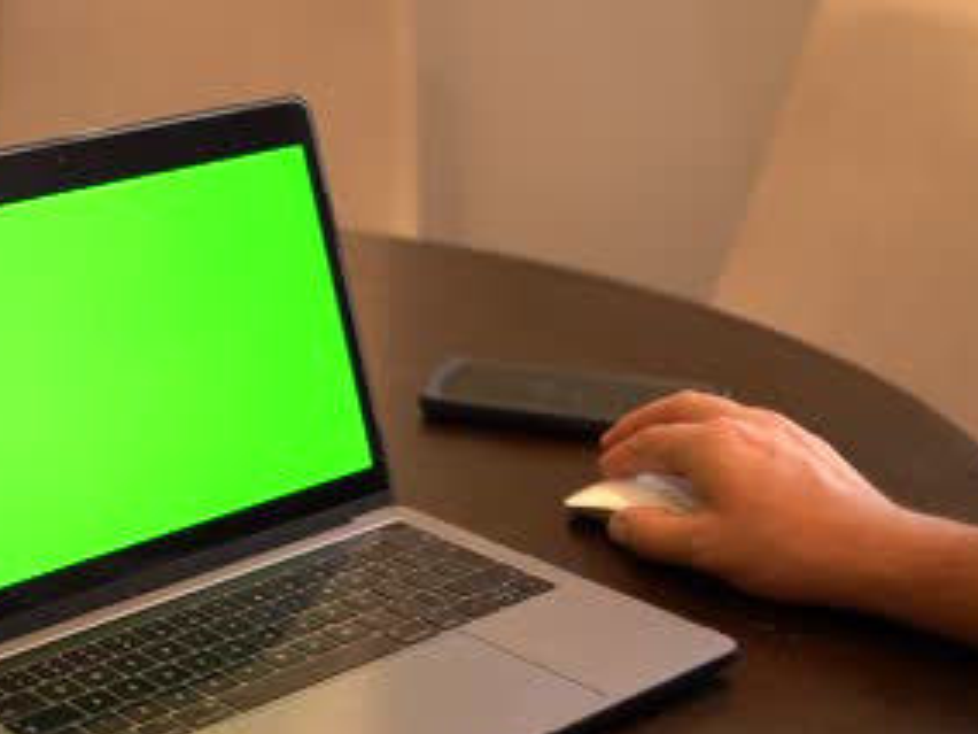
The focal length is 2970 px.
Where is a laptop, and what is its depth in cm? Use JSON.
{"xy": [163, 501], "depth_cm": 127.5}
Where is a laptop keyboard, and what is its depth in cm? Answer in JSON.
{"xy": [239, 642], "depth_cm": 122.0}
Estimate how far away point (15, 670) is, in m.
1.193
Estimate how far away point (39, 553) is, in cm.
123.4
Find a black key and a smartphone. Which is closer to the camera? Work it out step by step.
Black key: at (308, 673), depth ≈ 119.8 cm
Smartphone: at (542, 394), depth ≈ 151.8 cm
Comparison: 119.8 < 151.8
Closer: black key
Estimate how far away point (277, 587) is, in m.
1.268
